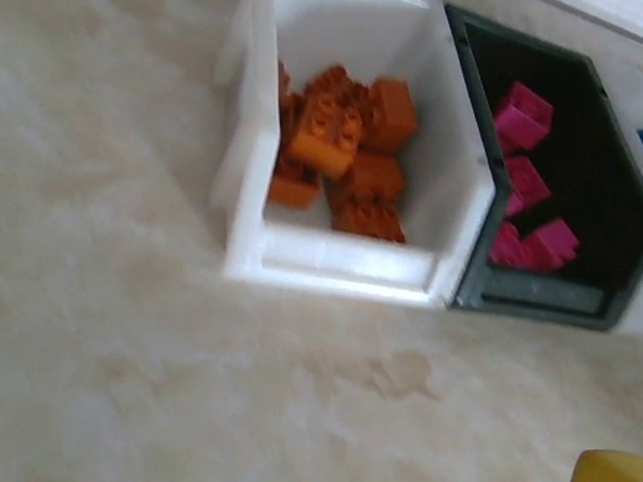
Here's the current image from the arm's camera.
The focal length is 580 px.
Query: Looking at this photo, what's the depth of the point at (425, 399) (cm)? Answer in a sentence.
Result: The z-distance from the camera to the point at (425, 399) is 30.2 cm.
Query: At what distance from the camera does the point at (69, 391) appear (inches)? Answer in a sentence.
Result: In camera coordinates, the point at (69, 391) has a depth of 8.9 in.
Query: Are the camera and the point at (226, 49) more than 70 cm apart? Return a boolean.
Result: False
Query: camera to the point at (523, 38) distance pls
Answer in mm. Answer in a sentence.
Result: The point at (523, 38) is at a depth of 378 mm.
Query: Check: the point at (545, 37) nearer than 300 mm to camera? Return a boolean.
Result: False
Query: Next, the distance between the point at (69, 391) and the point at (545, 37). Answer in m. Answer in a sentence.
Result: Measured point to point, the point at (69, 391) and the point at (545, 37) are 0.540 m apart.
